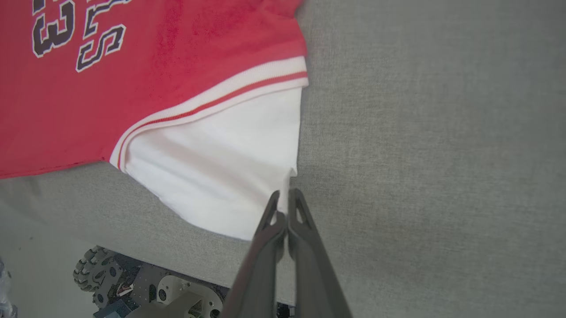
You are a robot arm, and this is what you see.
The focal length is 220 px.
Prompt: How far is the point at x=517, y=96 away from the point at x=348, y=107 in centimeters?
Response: 7.9 cm

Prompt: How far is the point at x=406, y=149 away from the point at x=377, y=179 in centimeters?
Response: 2.1 cm

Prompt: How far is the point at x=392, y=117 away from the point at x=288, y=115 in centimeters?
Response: 5.6 cm

